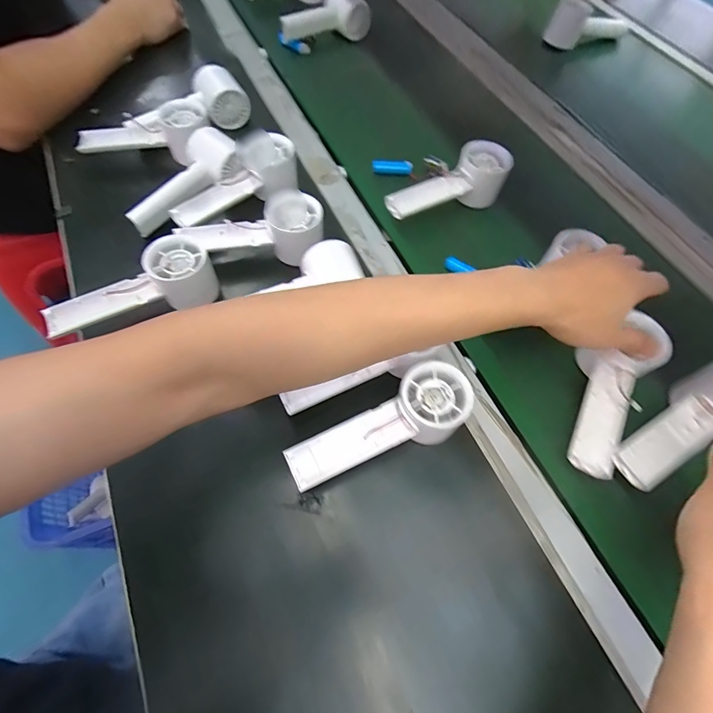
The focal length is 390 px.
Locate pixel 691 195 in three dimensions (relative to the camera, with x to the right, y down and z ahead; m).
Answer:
(0.864, -0.417, 1.002)

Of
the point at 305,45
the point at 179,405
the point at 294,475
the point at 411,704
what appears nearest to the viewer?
the point at 179,405

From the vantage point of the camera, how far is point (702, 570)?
225 millimetres

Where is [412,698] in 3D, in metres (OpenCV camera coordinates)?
(0.052, 0.318, 0.361)

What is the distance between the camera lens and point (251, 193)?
18.03 inches

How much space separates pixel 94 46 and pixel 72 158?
0.214 m

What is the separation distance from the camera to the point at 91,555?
0.745 metres

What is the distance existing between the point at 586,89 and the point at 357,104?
496mm

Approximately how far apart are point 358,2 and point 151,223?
53.6cm

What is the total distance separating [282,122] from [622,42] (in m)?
0.716

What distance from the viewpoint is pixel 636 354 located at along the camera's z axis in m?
0.327

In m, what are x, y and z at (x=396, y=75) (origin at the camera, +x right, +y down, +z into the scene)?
(0.078, -0.544, 0.752)

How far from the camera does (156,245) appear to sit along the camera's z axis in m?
0.379

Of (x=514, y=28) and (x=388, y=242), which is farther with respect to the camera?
(x=514, y=28)

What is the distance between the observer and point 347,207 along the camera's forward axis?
487 millimetres

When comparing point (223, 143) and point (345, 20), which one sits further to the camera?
point (345, 20)

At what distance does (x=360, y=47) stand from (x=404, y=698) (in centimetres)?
94.8

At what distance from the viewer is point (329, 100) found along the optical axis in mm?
741

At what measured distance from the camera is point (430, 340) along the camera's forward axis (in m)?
0.271

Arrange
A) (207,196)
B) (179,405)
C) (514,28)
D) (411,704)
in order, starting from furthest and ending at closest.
(514,28) > (207,196) > (411,704) > (179,405)

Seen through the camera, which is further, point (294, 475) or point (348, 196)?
point (348, 196)

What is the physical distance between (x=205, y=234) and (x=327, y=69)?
1.599ft

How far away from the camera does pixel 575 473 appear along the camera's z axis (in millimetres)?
351
